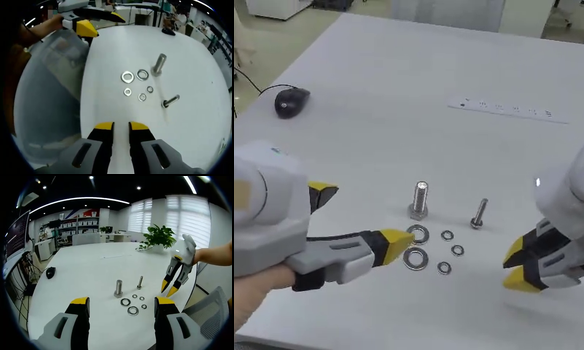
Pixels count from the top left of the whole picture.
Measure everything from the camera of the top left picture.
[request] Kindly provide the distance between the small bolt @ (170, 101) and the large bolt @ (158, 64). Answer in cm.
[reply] Roughly 9.0cm in a straight line.
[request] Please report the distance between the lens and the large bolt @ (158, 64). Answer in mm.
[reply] I'd say 164mm.
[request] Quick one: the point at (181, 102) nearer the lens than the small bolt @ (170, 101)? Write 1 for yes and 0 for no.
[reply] 0
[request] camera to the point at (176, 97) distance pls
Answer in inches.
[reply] The camera is 4.4in from the point at (176, 97).
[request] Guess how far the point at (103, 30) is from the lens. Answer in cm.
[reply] The point at (103, 30) sits about 36.3cm away.
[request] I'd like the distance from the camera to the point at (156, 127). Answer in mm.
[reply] Roughly 142mm from the viewpoint.
